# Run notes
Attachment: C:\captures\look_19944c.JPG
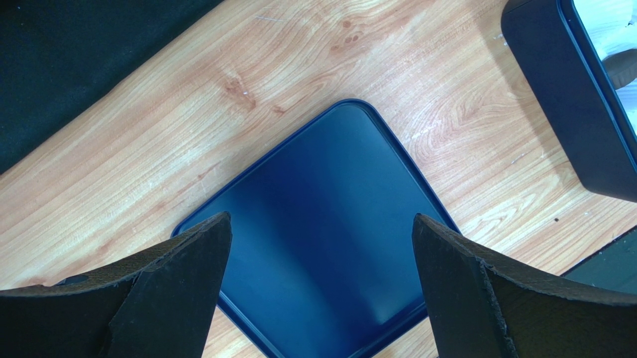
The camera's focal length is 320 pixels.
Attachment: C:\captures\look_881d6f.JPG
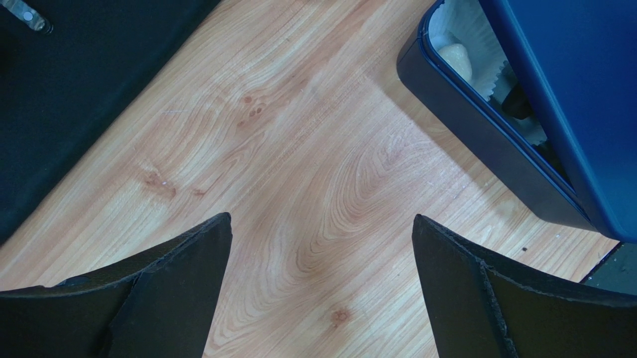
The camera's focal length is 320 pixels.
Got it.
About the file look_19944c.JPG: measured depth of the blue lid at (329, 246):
26.1 cm
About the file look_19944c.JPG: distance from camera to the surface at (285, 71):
23.2 cm
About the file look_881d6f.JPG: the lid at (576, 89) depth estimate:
17.5 cm
